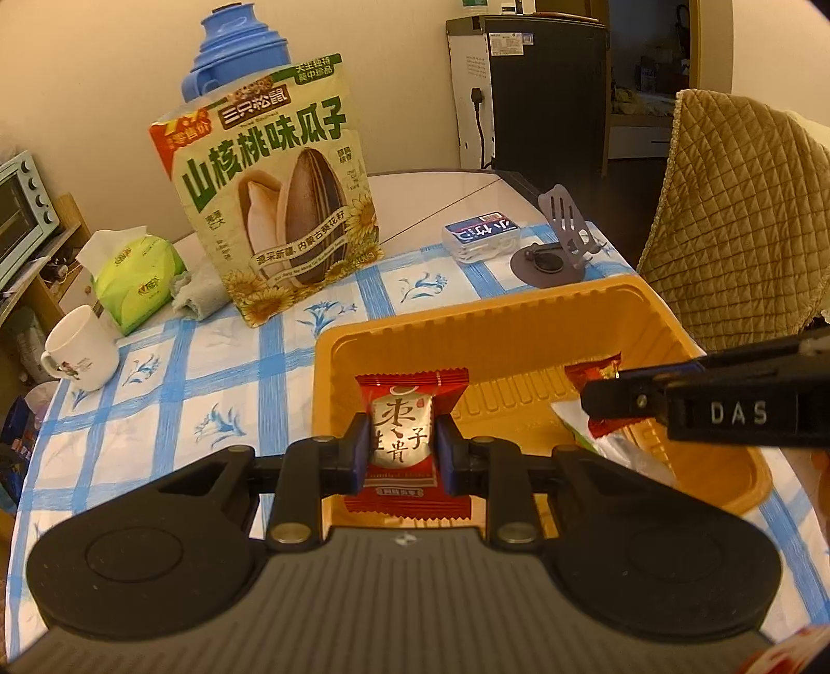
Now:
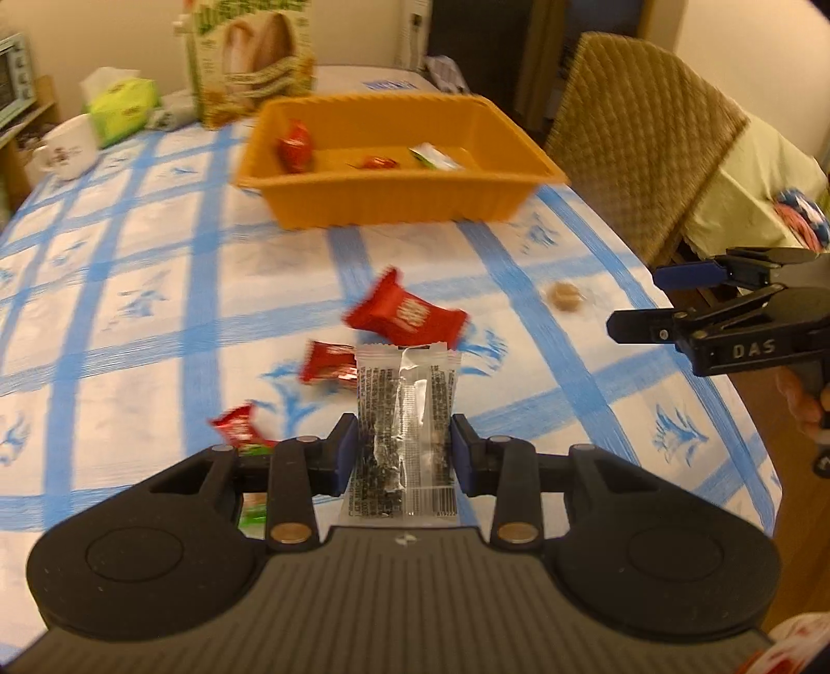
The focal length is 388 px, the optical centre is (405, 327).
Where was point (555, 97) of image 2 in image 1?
[612, 135]
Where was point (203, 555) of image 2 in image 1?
on the gripper
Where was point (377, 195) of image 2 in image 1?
hidden
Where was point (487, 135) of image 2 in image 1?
[647, 348]
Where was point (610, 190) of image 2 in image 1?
[728, 291]
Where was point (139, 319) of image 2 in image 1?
out of view
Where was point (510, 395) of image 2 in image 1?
out of view
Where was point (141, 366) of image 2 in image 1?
out of view
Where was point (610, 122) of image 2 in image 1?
[724, 207]
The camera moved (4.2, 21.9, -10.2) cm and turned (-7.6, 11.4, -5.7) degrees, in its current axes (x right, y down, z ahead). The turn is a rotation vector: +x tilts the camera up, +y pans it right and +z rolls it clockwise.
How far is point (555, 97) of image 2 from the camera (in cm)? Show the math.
In image 1: (612, 135)
Lens distortion: too large to triangulate
Depth ≈ 256.9 cm
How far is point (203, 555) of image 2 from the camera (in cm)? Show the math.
In image 1: it moves with the camera, so can't triangulate
Depth ≈ 4.9 cm
